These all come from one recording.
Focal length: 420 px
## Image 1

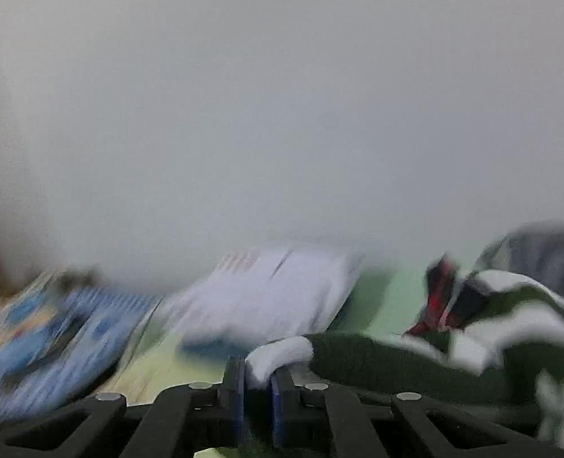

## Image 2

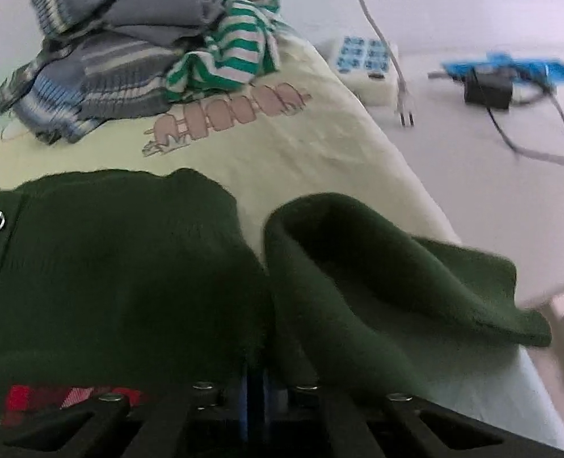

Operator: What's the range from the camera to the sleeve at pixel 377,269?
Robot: 13.5 centimeters or so.
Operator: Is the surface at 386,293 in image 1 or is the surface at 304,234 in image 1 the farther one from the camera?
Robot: The surface at 304,234 in image 1 is further away.
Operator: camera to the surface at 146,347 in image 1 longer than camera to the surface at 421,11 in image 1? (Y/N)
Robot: Y
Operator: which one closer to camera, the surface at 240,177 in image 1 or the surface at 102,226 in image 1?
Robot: The surface at 240,177 in image 1 is in front.
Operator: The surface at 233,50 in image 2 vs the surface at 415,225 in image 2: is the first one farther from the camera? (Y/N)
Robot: Y
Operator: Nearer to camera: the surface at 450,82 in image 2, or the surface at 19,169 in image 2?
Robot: The surface at 19,169 in image 2, I think.
